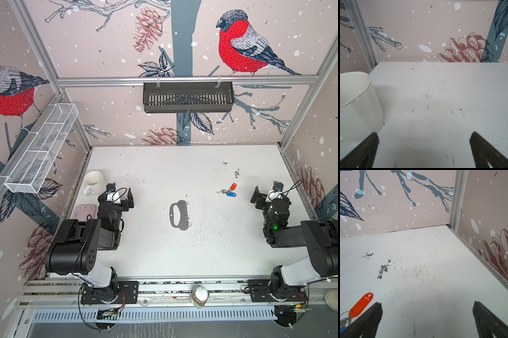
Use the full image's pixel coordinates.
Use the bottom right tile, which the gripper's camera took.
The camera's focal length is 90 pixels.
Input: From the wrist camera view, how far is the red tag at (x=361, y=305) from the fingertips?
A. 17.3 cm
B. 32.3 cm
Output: A.
